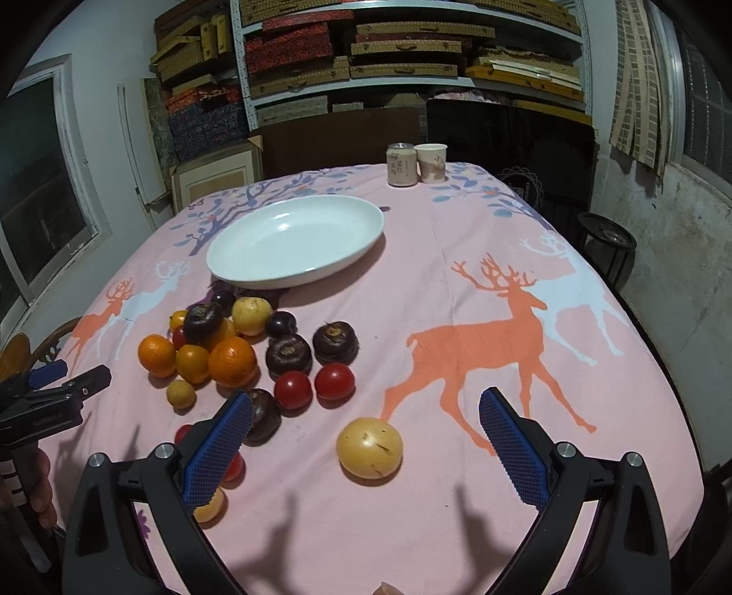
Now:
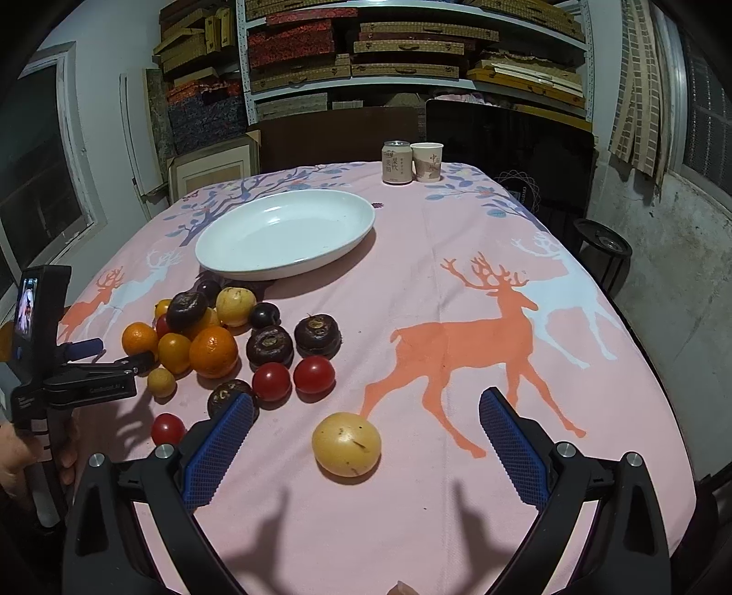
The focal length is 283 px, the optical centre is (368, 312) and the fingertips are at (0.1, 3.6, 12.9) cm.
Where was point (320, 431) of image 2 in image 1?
[345, 436]
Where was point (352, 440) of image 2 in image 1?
[376, 444]
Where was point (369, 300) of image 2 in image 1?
[383, 305]
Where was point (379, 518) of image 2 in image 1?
[402, 517]
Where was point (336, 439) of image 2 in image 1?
[361, 443]
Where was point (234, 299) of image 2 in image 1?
[250, 309]
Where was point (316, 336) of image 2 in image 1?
[334, 343]
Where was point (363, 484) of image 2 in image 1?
[387, 485]
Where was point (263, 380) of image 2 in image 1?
[285, 388]
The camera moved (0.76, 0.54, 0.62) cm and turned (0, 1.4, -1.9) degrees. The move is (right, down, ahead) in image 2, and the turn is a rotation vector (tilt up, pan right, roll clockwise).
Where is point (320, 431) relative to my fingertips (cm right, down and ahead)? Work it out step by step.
Match in image 1: (345, 436)
Lens distortion: too large to triangulate
Depth by eye ≈ 15.9 cm
Right of the camera ≈ -2.9 cm
Down from the camera ≈ 7.2 cm
From the fingertips = (right, down, depth) − fingertips = (-2.9, 7.2, 15.9) − (0.1, 3.6, 12.9) = (-3.0, 3.6, 3.0) cm
Would the fingertips close on that exact spot? no
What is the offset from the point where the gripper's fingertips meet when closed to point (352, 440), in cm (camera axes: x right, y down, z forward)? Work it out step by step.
Match in image 1: (376, 444)
Lens distortion: too large to triangulate
Depth by eye ≈ 15.1 cm
Right of the camera ≈ -1.0 cm
Down from the camera ≈ 7.4 cm
From the fingertips = (right, down, depth) − fingertips = (-1.0, 7.4, 15.1) − (0.1, 3.6, 12.9) = (-1.1, 3.8, 2.2) cm
Would the fingertips close on that exact spot? no
